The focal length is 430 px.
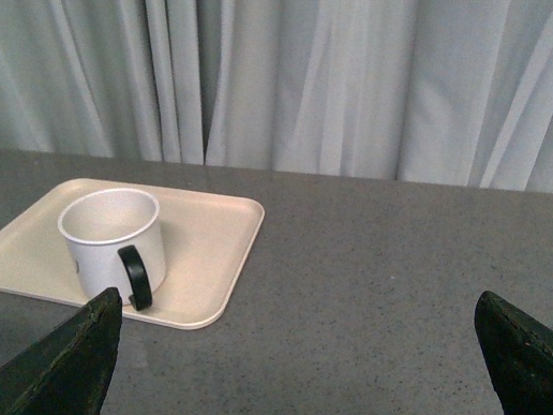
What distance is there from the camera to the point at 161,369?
1.181ft

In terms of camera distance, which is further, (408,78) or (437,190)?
(437,190)

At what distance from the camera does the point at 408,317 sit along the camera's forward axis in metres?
0.414

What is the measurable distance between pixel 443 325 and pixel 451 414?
0.304 ft

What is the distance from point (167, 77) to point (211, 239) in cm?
24.9

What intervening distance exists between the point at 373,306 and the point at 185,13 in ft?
1.383

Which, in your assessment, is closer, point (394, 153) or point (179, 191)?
point (179, 191)

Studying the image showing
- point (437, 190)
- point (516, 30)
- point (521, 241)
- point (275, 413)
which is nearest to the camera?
point (275, 413)

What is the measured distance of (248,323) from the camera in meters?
0.406

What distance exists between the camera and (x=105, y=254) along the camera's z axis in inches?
14.81

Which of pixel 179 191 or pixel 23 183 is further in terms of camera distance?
pixel 23 183

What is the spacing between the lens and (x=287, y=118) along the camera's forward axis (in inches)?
23.72

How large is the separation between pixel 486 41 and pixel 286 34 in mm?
233

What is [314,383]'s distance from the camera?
0.352 metres

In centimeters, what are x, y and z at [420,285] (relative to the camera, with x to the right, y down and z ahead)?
(15.1, 8.2, 45.2)

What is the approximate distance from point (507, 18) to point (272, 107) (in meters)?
0.303

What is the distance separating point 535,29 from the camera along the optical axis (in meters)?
0.473

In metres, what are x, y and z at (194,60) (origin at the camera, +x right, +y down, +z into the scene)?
(-0.112, -0.200, 0.576)

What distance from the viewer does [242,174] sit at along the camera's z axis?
2.178ft

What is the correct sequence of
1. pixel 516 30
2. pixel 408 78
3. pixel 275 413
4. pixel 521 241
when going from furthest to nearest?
1. pixel 408 78
2. pixel 521 241
3. pixel 516 30
4. pixel 275 413

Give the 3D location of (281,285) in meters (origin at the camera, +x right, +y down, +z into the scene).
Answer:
(0.005, 0.082, 0.451)

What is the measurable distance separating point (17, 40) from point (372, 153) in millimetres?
564

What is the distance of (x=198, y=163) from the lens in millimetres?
686
